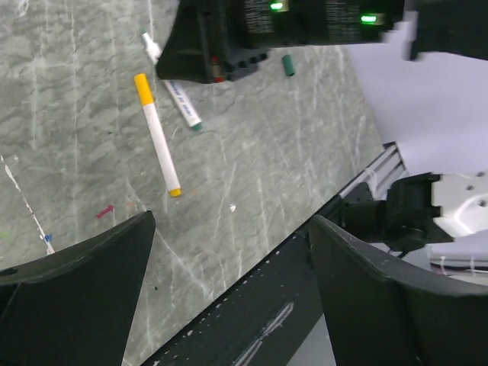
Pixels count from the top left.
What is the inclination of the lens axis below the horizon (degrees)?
49 deg
